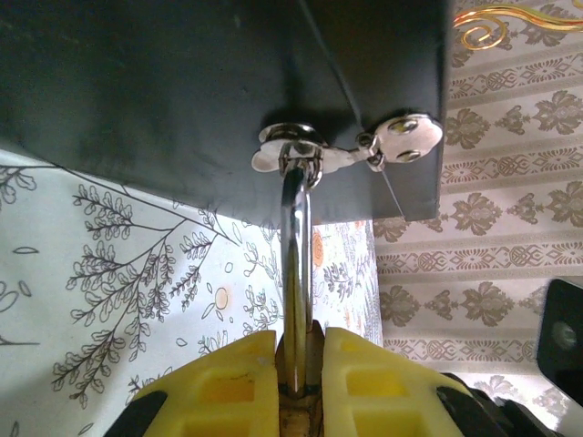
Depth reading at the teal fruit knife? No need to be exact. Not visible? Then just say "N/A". N/A
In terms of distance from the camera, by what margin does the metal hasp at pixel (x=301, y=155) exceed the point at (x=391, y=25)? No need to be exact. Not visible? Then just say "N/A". 26 mm
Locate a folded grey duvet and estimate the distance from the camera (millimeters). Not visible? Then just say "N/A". N/A
